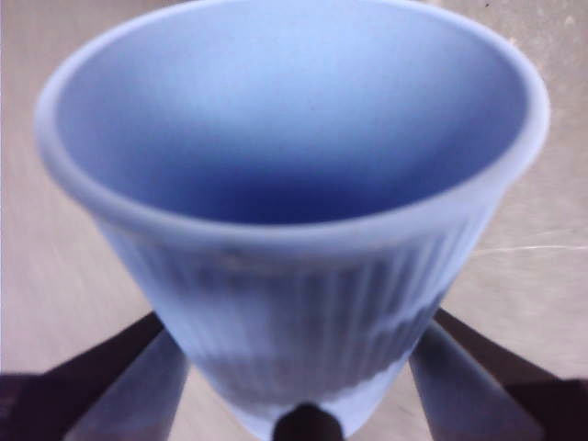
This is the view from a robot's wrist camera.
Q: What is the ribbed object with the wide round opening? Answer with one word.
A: Cup
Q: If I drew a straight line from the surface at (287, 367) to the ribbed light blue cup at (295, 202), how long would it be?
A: about 6.9 centimeters
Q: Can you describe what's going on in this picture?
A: A light blue cup with vertical ribs on its outside is seen close up, with its empty inside facing the camera. Dark, blurry gripper parts show at the bottom on either side of it. Behind it is a plain greyish-brown surface with a thin pale line on the right.
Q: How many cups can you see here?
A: Just one
